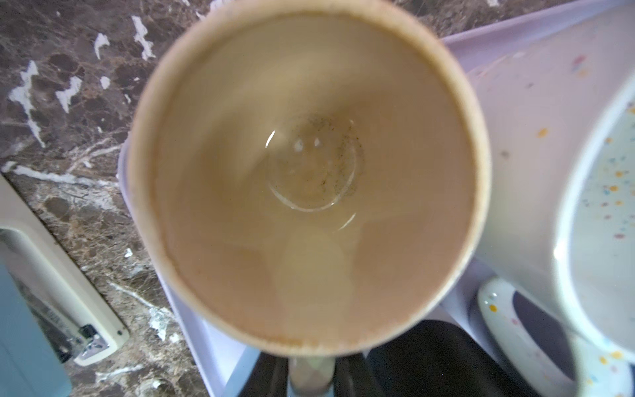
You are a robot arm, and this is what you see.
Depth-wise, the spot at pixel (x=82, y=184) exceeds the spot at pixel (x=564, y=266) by 0.095 m.
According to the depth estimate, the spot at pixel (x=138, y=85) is 0.131 m from the camera.
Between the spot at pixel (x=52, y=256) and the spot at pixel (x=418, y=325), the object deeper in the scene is the spot at pixel (x=52, y=256).
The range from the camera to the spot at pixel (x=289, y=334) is 0.061 m.
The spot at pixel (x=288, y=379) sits 0.070 m from the camera.
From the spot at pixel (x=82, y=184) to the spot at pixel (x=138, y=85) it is 0.074 m.
